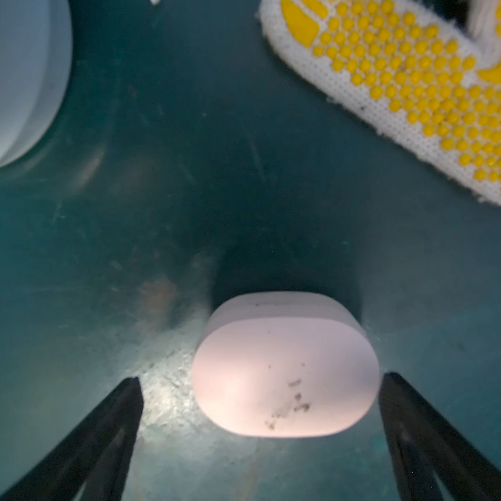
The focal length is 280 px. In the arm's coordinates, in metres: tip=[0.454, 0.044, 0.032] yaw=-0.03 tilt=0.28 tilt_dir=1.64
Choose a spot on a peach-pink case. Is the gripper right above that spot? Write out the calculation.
Peach-pink case: at (282, 347)
Where the gripper would land: (249, 388)
Error right in the image ≈ 0.010 m
Error up in the image ≈ 0.018 m
Image right, in the arm's axes = (cos(yaw), sin(yaw)) = (cos(-0.03), sin(-0.03)) = (1.000, -0.030)
Image up, in the arm's axes = (-sin(yaw), cos(yaw)) = (0.030, 1.000)
Move = error right × image right + error up × image up = 0.010 × (1.000, -0.030) + 0.018 × (0.030, 1.000) = (0.011, 0.018) m
New position = tip + move = (0.454, 0.044) + (0.011, 0.018) = (0.465, 0.062) m
Length of the move = √(0.011² + 0.018²) = 0.021 m
Lined up (within 0.02 m)? 0.021 ≥ 0.02, so no
